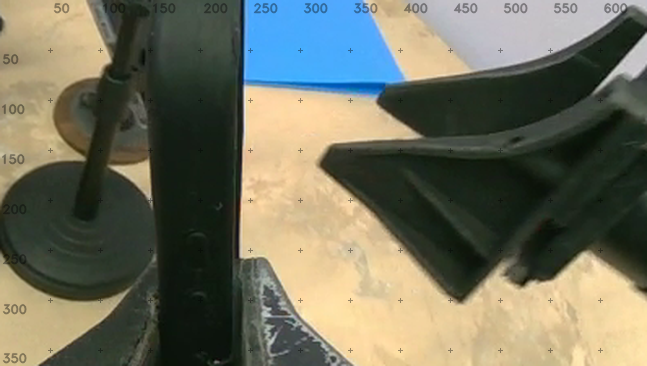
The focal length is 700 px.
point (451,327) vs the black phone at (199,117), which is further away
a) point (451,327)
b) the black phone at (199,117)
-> a
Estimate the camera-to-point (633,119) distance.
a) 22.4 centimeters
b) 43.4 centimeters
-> a
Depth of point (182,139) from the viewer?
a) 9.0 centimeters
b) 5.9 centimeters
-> a
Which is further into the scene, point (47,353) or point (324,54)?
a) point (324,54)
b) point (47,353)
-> a
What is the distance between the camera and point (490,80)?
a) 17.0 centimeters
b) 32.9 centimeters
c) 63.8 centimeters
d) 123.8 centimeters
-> b
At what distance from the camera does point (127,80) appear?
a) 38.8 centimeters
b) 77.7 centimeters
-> a
